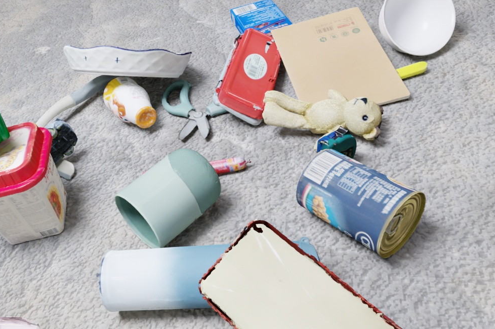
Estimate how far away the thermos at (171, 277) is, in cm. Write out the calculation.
Edges: (102, 257), (224, 252)
Physical size across the view ≈ 12.3 cm
Size in the image = √((224 - 102)² + (257 - 252)²) = 122 px
Focal length ≈ 460 px
Distance from the camera = focal length · physical size / size in the image = 460 · 12.3 / 122 = 46.4 cm
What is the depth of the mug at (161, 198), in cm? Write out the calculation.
Edges: (130, 228), (210, 164)
Physical size across the view ≈ 12.4 cm
Size in the image = √((210 - 130)² + (228 - 164)²) = 102 px
Distance from the camera = focal length · physical size / size in the image = 460 · 12.4 / 102 = 55.9 cm
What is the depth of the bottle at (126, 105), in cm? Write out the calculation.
Edges: (110, 81), (150, 126)
Physical size across the view ≈ 9.6 cm
Size in the image = √((150 - 110)² + (126 - 81)²) = 60 px
Distance from the camera = focal length · physical size / size in the image = 460 · 9.6 / 60 = 73.6 cm
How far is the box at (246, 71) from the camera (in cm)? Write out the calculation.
Edges: (265, 34), (234, 116)
Physical size across the view ≈ 13.7 cm
Size in the image = √((265 - 234)² + (116 - 34)²) = 88 px
Distance from the camera = focal length · physical size / size in the image = 460 · 13.7 / 88 = 71.6 cm
